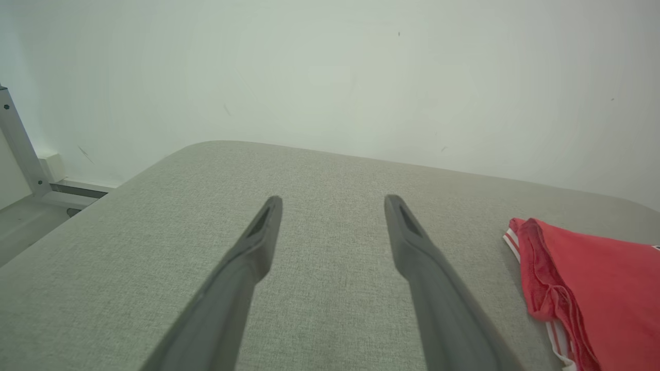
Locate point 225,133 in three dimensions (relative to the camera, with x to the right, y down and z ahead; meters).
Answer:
(-0.285, -0.172, 0.668)

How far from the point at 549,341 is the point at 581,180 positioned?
0.727 m

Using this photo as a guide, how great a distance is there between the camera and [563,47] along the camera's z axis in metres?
0.530

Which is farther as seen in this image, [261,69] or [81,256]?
[261,69]

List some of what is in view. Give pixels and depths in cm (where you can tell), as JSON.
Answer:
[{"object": "metal frame leg", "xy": [20, 144]}, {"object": "garment", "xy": [598, 278], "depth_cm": 22.0}]

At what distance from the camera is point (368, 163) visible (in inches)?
18.31

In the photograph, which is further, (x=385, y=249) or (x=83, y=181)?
(x=83, y=181)

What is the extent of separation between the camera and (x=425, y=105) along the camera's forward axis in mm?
612

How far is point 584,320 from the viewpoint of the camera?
19.3cm

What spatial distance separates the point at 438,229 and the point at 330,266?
0.486 feet

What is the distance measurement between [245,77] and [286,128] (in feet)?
0.501

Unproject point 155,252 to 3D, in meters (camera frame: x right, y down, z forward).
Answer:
(-0.172, 0.055, 0.239)

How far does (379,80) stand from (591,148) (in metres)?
0.603

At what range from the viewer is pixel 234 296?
0.220ft

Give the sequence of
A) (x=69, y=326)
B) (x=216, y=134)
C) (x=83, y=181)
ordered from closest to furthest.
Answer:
(x=69, y=326) < (x=216, y=134) < (x=83, y=181)

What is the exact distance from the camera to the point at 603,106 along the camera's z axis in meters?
0.582

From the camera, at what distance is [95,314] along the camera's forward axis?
18.7 cm

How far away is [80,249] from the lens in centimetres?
23.8
